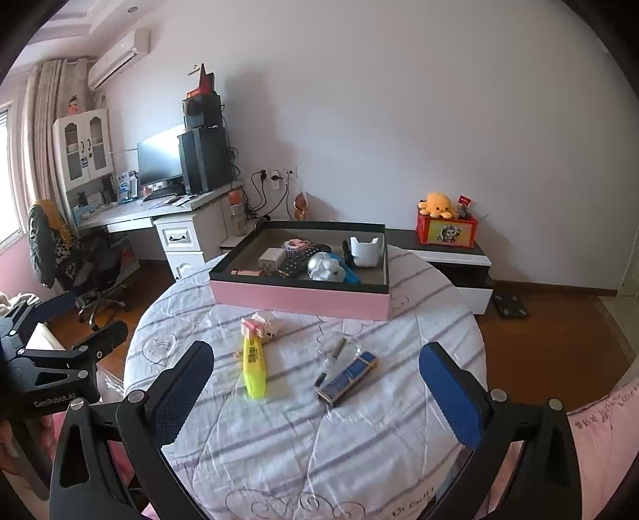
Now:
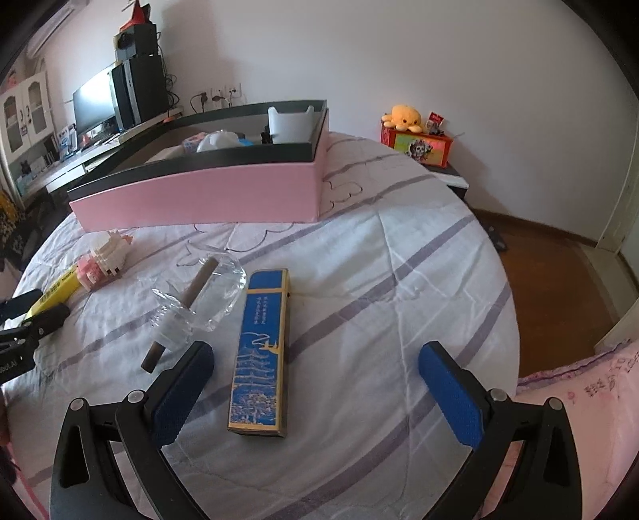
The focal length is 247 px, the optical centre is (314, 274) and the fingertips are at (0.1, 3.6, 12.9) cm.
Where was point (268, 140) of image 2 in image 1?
[350, 257]
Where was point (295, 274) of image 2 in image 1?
[378, 348]
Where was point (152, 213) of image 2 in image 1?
[288, 305]
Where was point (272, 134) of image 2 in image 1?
[354, 255]
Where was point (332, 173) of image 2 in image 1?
[391, 287]
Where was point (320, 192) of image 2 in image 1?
[389, 306]
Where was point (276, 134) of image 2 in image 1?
[356, 256]
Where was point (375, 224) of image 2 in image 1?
[414, 323]
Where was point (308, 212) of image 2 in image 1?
[383, 316]
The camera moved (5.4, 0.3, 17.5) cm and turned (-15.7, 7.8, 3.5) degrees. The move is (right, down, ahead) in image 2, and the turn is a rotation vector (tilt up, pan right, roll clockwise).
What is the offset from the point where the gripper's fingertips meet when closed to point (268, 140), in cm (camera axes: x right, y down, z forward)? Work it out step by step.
In image 1: (350, 257)
Lens distortion: too large to triangulate
Estimated depth ≈ 25.3 cm
Right of the camera ≈ -5.2 cm
Down from the camera ≈ -15.5 cm
From the fingertips = (right, down, depth) − fingertips = (-5.2, -15.5, 25.3) − (0.1, 3.6, 12.9) = (-5.3, -19.1, 12.4) cm
Between the fingers? no
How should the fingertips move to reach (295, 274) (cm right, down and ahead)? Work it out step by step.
In image 1: (378, 348)
Lens distortion: too large to triangulate
Estimated depth ≈ 13.7 cm
Right of the camera = (x − centre x) × depth / focal length = (295 − 314) × 13.7 / 247 = -1.1 cm
Down from the camera = (y − centre y) × depth / focal length = (274 − 274) × 13.7 / 247 = 0.0 cm
From the fingertips = (right, down, depth) − fingertips = (-1.1, 0.0, 13.7) − (0.1, 3.6, 12.9) = (-1.2, -3.6, 0.8) cm
Between the fingers? no
